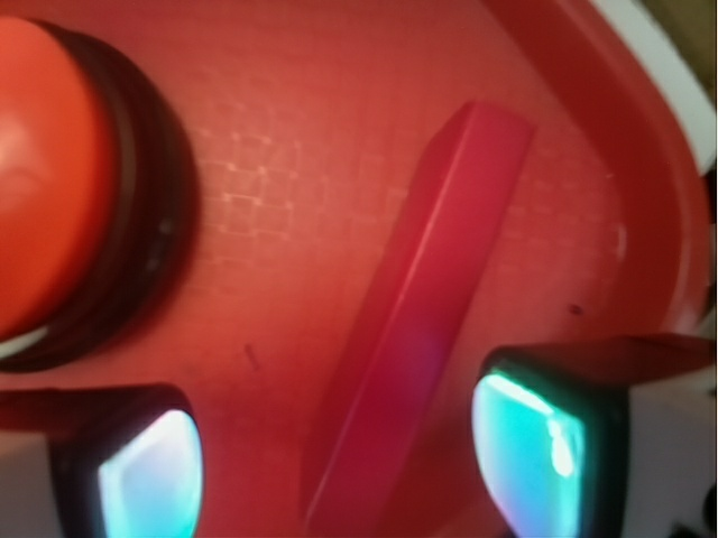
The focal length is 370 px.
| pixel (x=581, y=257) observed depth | 10.4 cm |
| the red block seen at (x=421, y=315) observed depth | 7.3 cm |
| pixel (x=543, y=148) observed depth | 10.3 cm |
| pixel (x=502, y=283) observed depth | 10.2 cm |
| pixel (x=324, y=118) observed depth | 9.9 cm |
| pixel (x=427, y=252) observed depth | 7.3 cm |
